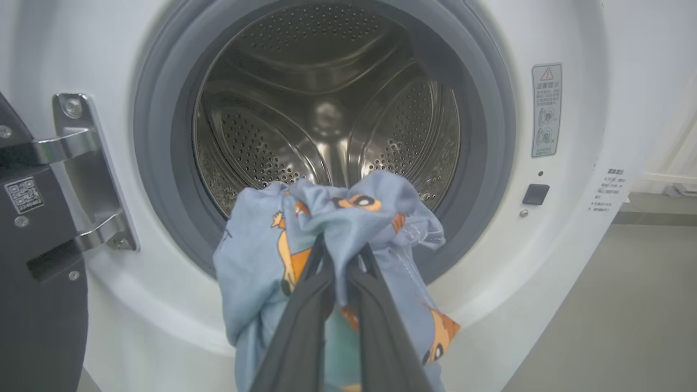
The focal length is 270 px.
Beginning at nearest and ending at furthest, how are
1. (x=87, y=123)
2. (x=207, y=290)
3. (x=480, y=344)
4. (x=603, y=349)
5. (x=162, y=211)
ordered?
(x=87, y=123), (x=162, y=211), (x=207, y=290), (x=480, y=344), (x=603, y=349)

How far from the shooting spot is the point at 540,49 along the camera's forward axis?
0.201m

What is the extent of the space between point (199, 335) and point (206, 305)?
0.040m

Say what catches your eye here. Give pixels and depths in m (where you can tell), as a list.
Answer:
- washing machine door [38, 305]
- grey-blue seal [163, 164]: 0.214 m
- steel drum [326, 119]: 0.519 m

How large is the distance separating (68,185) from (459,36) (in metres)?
0.305

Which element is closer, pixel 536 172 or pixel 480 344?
pixel 536 172

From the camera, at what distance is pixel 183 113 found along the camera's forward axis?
211 millimetres

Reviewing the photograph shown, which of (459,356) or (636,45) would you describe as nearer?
(636,45)

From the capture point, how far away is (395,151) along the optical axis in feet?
1.798

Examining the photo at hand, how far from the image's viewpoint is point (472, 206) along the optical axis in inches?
10.47

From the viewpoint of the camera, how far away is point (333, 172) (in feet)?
1.841

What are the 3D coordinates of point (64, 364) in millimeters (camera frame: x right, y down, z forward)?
(-219, 135, 194)

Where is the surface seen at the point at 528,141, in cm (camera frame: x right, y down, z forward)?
(16.4, -4.4, 23.8)

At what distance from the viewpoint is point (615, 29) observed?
0.616 feet

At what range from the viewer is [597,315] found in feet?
2.332

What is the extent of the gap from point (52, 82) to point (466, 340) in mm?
470

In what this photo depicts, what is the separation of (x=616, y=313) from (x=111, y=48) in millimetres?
1158

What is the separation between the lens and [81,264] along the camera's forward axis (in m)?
0.202
